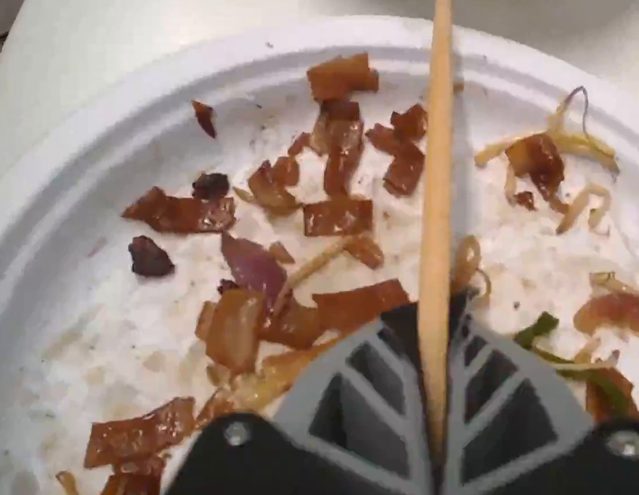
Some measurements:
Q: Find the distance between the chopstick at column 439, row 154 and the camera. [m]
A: around 0.14 m
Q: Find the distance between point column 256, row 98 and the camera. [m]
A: around 0.18 m
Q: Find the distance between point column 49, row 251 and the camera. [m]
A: around 0.16 m
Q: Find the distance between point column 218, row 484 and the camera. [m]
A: around 0.07 m
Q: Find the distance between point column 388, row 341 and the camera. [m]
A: around 0.11 m
